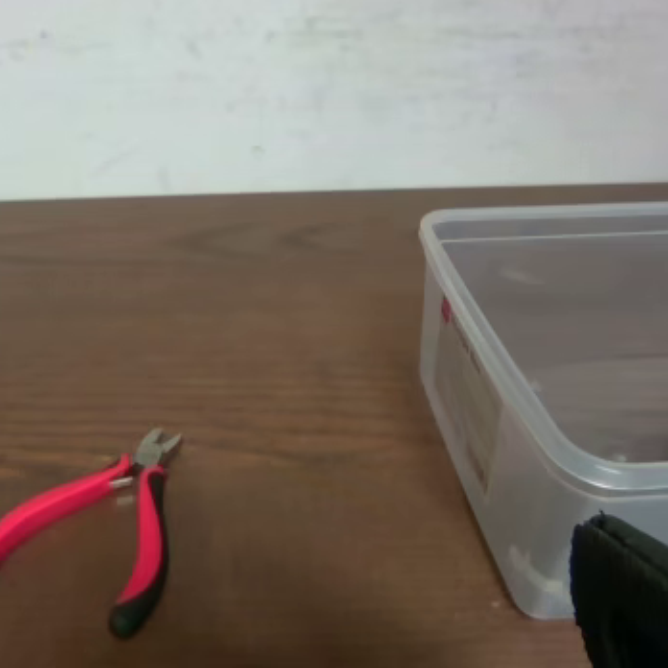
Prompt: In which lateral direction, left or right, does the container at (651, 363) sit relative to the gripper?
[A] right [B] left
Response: A

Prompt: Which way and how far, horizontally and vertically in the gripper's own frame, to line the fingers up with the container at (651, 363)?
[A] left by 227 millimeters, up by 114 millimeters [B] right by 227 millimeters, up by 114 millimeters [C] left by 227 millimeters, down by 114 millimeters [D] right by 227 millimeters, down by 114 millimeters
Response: D

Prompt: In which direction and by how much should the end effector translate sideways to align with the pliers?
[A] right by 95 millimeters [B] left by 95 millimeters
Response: B

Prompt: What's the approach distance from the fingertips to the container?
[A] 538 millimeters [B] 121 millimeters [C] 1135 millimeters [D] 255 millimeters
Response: D

